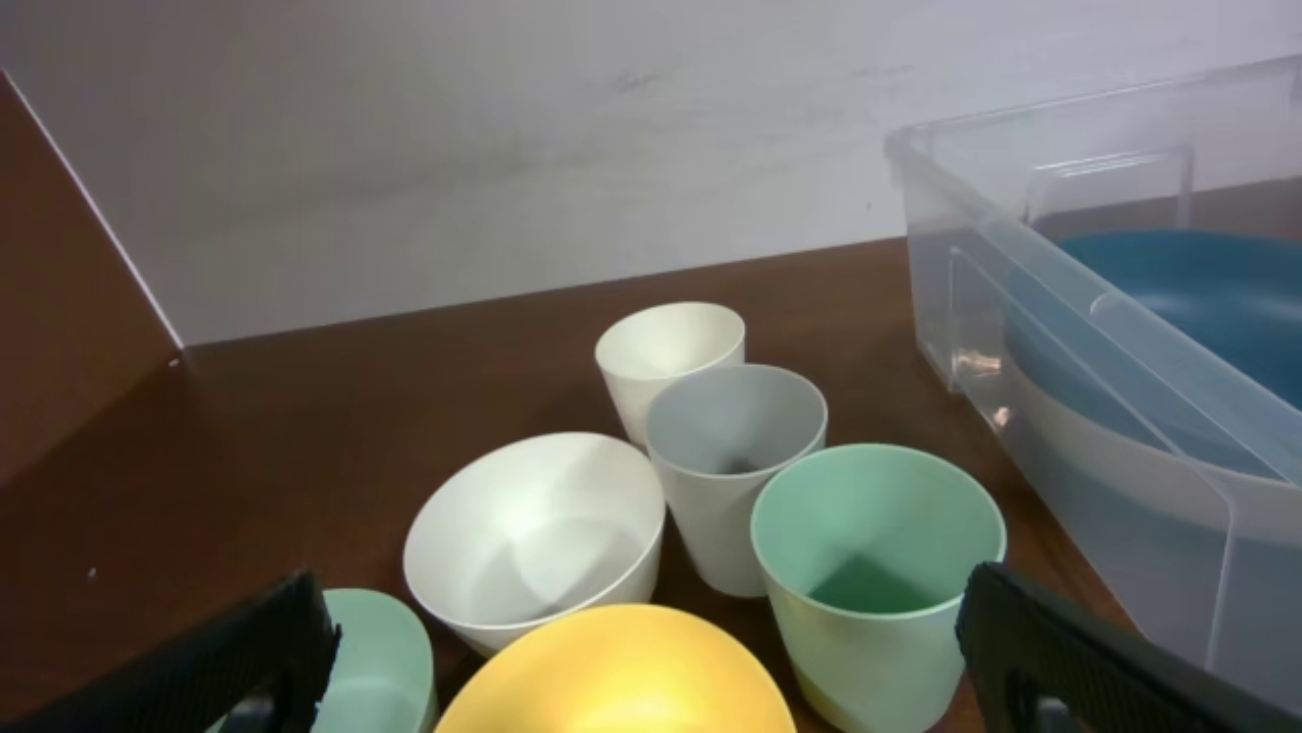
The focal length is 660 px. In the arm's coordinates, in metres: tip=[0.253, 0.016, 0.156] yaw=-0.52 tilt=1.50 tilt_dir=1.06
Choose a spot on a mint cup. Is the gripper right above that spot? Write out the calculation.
Mint cup: pixel (875, 520)
Spot straight below the gripper: below the image
Error right in the image ≈ 0.067 m
Error up in the image ≈ 0.125 m
Image right, in the arm's axes = (cos(yaw), sin(yaw)) = (cos(-0.52), sin(-0.52)) = (0.868, -0.497)
Image up, in the arm's axes = (-sin(yaw), cos(yaw)) = (0.497, 0.868)
Move = error right × image right + error up × image up = 0.067 × (0.868, -0.497) + 0.125 × (0.497, 0.868) = (0.120, 0.075) m
New position = tip + move = (0.253, 0.016) + (0.120, 0.075) = (0.373, 0.091) m
Distance to move = √(0.120² + 0.075²) = 0.142 m
Lined up (within 0.02 m)? 0.142 ≥ 0.02, so no
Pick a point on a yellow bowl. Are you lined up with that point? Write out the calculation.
Yellow bowl: pixel (625, 668)
Spot straight below the gripper: below the image
Error right in the image ≈ -0.034 m
Error up in the image ≈ 0.090 m
Image right, in the arm's axes = (cos(yaw), sin(yaw)) = (cos(-0.52), sin(-0.52)) = (0.868, -0.497)
Image up, in the arm's axes = (-sin(yaw), cos(yaw)) = (0.497, 0.868)
Move = error right × image right + error up × image up = -0.034 × (0.868, -0.497) + 0.090 × (0.497, 0.868) = (0.015, 0.095) m
New position = tip + move = (0.253, 0.016) + (0.015, 0.095) = (0.268, 0.111) m
Distance to move = √(0.015² + 0.095²) = 0.096 m
Lined up (within 0.02 m)? 0.096 ≥ 0.02, so no
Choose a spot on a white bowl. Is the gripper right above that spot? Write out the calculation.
White bowl: pixel (536, 532)
Spot straight below the gripper: below the image
Error right in the image ≈ -0.093 m
Error up in the image ≈ 0.196 m
Image right, in the arm's axes = (cos(yaw), sin(yaw)) = (cos(-0.52), sin(-0.52)) = (0.868, -0.497)
Image up, in the arm's axes = (-sin(yaw), cos(yaw)) = (0.497, 0.868)
Move = error right × image right + error up × image up = -0.093 × (0.868, -0.497) + 0.196 × (0.497, 0.868) = (0.017, 0.216) m
New position = tip + move = (0.253, 0.016) + (0.017, 0.216) = (0.270, 0.232) m
Distance to move = √(0.017² + 0.216²) = 0.217 m
Lined up (within 0.02 m)? 0.217 ≥ 0.02, so no
